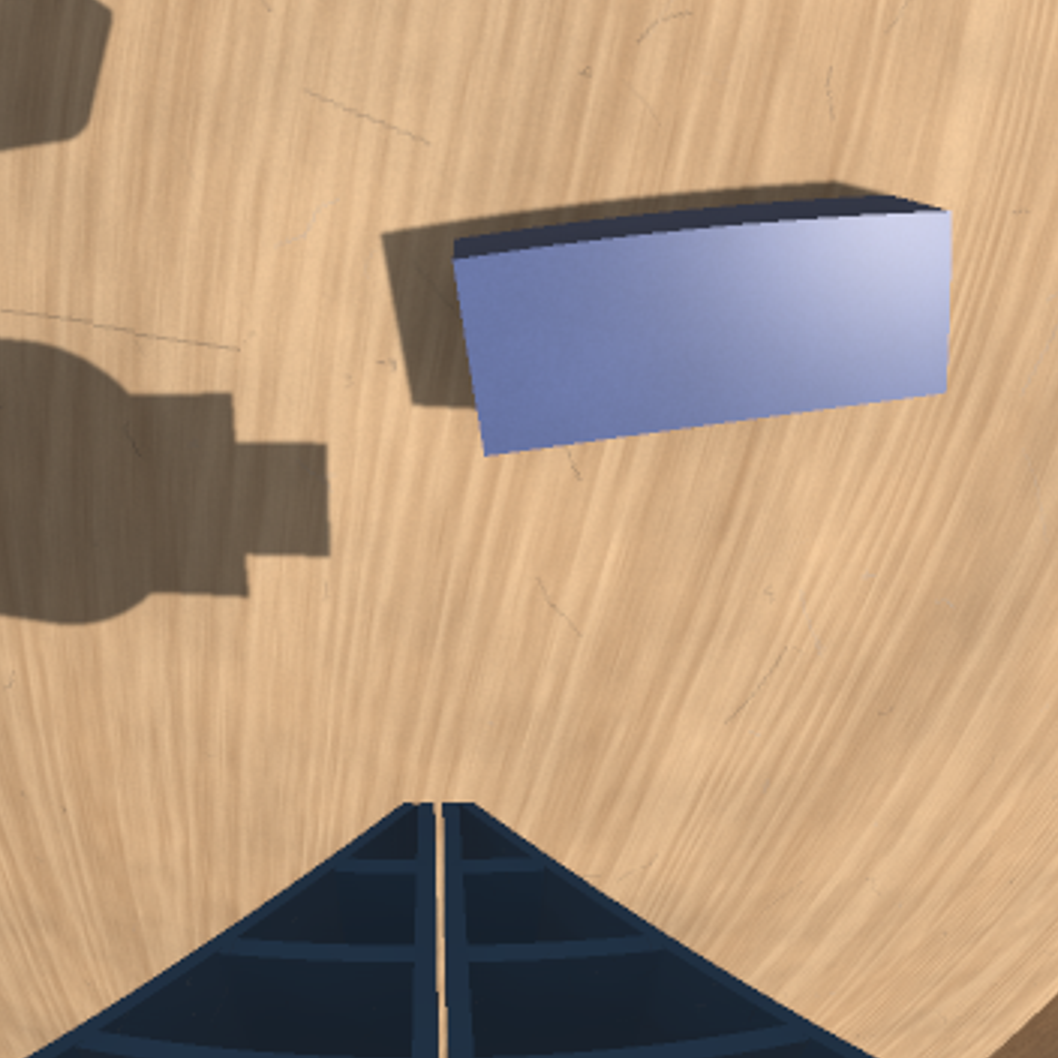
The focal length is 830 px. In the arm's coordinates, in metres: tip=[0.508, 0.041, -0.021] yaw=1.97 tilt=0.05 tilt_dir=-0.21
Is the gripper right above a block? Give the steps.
Block: pixel (701, 317)
Where the gripper would land: (449, 525)
Offset right in the image: about 0.037 m
Offset up in the image: about 0.047 m
Image right, in the arm's axes = (cos(yaw), sin(yaw)) = (cos(1.97), sin(1.97)) = (-0.389, 0.921)
Image up, in the arm's axes = (-sin(yaw), cos(yaw)) = (-0.921, -0.389)
Move = offset right * image right + offset up * image up = 0.037 * (-0.389, 0.921) + 0.047 * (-0.921, -0.389) = (-0.058, 0.016) m
Target = tip + move = (0.508, 0.041) + (-0.058, 0.016) = (0.450, 0.057) m
Distance to move = sqrt((-0.058)^2 + 0.016^2) = 0.060 m
Lined up (within 0.02 m)? 0.060 >= 0.02, so no
